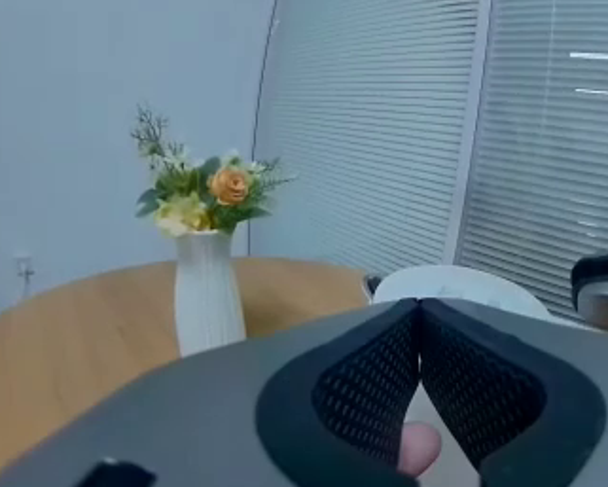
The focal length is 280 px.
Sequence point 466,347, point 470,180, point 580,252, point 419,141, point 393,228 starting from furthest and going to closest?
point 393,228, point 419,141, point 470,180, point 580,252, point 466,347

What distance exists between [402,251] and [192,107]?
44.68 inches

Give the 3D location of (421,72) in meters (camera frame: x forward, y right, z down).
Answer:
(0.634, 0.296, -0.460)

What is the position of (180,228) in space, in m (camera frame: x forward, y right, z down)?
(0.329, -0.134, -0.012)

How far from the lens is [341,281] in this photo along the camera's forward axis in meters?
0.73

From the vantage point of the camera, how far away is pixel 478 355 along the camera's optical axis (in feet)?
0.22

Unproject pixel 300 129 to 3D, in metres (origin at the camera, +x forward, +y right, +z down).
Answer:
(1.098, -0.033, -0.440)

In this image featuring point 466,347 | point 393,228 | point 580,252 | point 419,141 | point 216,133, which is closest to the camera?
point 466,347

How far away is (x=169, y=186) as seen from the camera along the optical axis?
1.092ft

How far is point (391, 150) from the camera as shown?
30.25 inches

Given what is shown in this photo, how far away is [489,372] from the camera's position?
64mm

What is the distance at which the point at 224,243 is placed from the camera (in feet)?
1.17

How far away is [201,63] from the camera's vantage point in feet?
3.98

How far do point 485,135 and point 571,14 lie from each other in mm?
361

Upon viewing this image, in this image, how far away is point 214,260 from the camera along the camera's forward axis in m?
0.36

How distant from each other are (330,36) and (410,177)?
0.64 meters

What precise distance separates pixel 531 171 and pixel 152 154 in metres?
0.68

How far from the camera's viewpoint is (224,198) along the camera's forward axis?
306 millimetres

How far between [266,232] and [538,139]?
3.898 feet

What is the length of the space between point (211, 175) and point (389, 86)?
0.65 metres

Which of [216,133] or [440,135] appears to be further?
[216,133]

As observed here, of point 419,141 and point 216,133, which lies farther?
point 216,133

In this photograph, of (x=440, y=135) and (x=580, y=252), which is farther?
(x=440, y=135)
